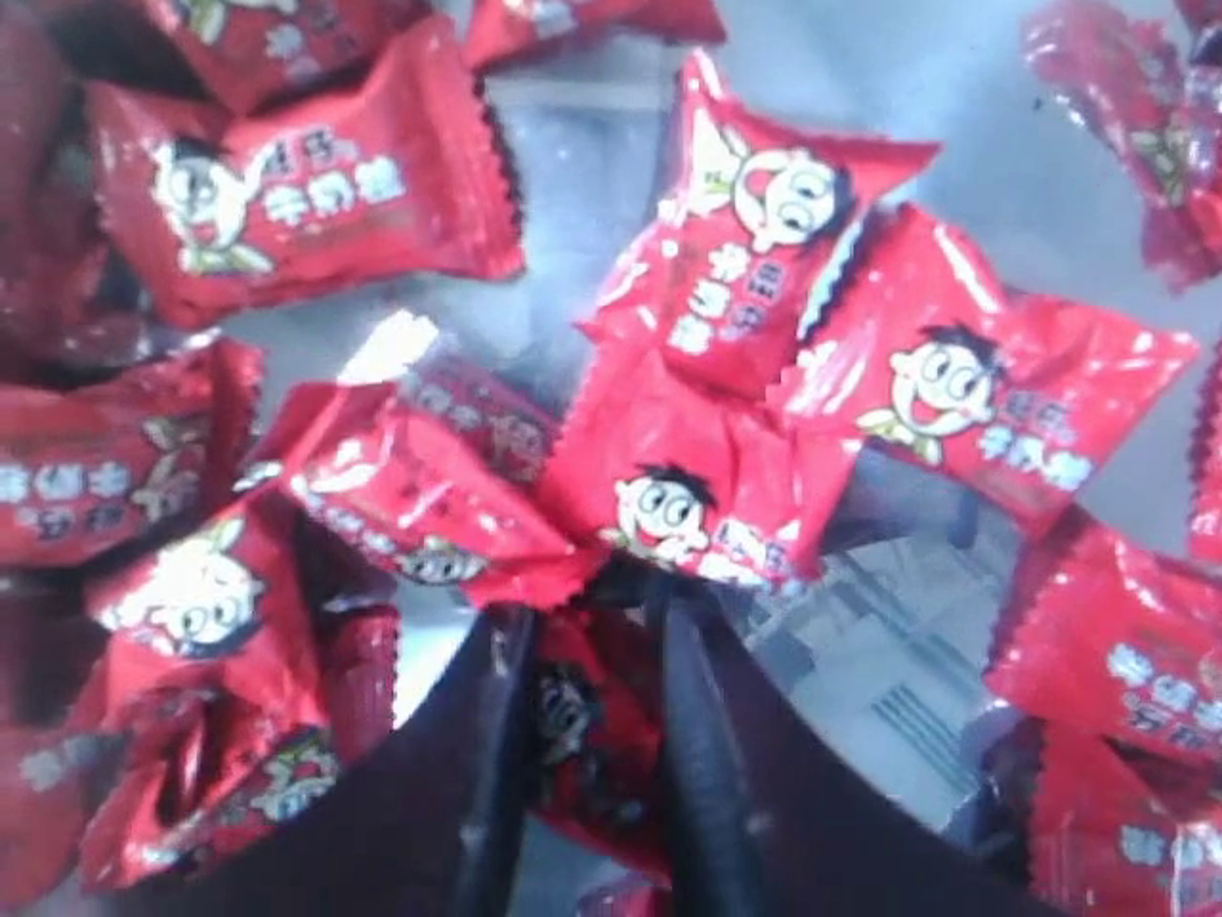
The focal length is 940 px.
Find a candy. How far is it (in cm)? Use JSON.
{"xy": [319, 195], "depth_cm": 9.9}
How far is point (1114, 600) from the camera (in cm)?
11.7
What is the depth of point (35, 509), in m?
0.099
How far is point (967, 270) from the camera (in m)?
0.101
